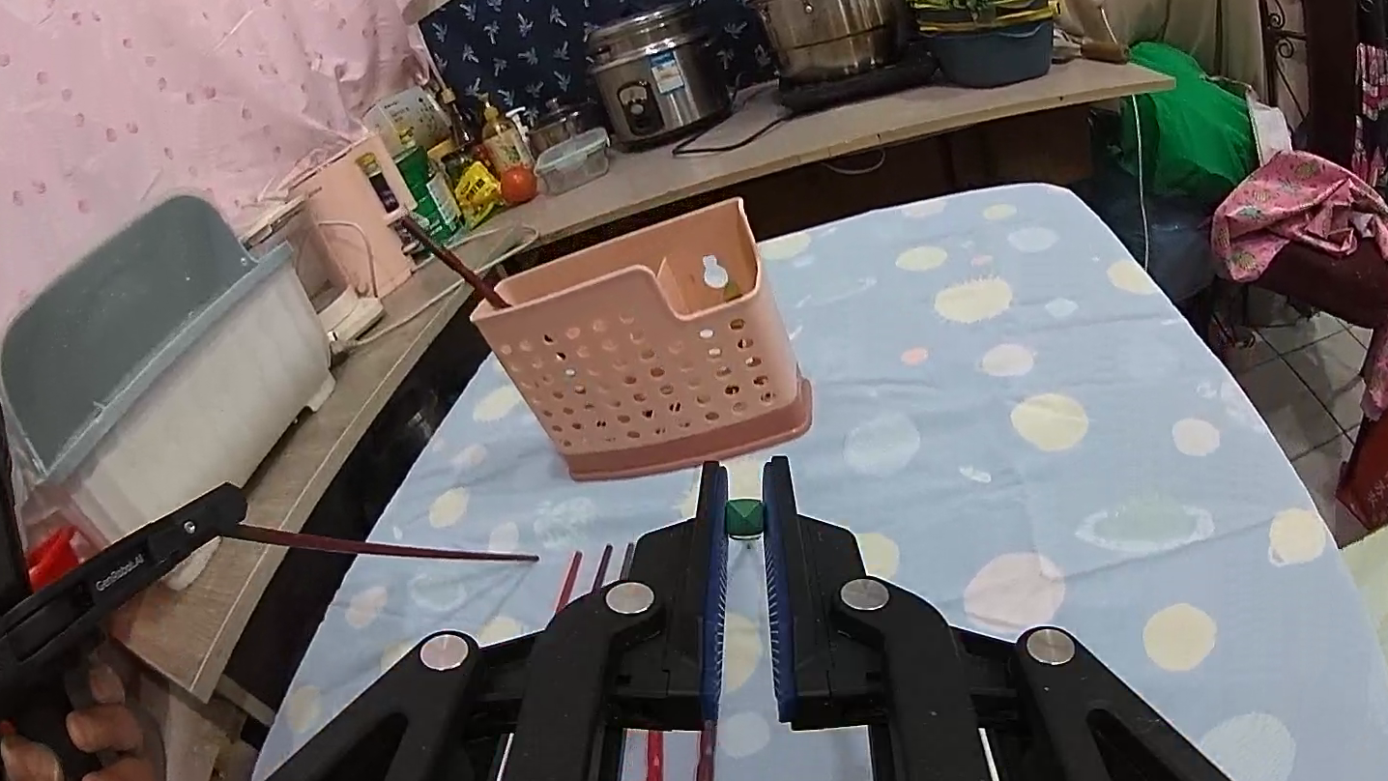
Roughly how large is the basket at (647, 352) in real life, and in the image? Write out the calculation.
True span ≈ 16.0 cm
Opposite edges: (600, 243), (682, 466)
Apparent span = √((682 - 600)² + (466 - 243)²) = 238 px
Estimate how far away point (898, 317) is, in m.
0.46
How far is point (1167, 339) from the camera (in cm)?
32.9
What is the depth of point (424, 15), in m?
1.24
